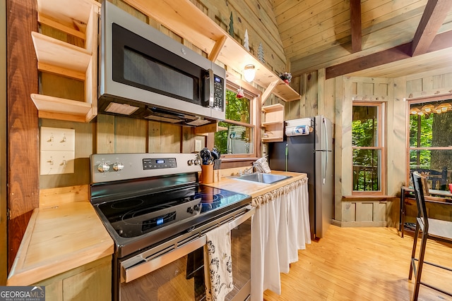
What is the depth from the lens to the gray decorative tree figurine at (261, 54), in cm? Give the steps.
Edge pixels: (260, 42), (261, 62)
True size across the view ≈ 24.9 cm
Apparent size = √((261 - 260)² + (62 - 42)²) = 20 px
Focal length ≈ 170 px
Depth = focal length · true size / apparent size = 170 · 24.9 / 20 = 211.7 cm
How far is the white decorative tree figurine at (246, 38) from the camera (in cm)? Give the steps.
Edge pixels: (246, 29), (248, 51)
True size across the view ≈ 24.5 cm
Apparent size = √((248 - 246)² + (51 - 29)²) = 22 px
Depth = focal length · true size / apparent size = 170 · 24.5 / 22 = 189.3 cm
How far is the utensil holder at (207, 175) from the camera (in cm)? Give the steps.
Edge pixels: (206, 164), (206, 184)
True size across the view ≈ 17.2 cm
Apparent size = 184 - 164 = 20 px
Depth = focal length · true size / apparent size = 170 · 17.2 / 20 = 146.2 cm
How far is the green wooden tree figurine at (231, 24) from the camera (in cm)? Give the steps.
Edge pixels: (231, 12), (231, 36)
True size across the view ≈ 25.6 cm
Apparent size = 36 - 12 = 24 px
Depth = focal length · true size / apparent size = 170 · 25.6 / 24 = 181.3 cm
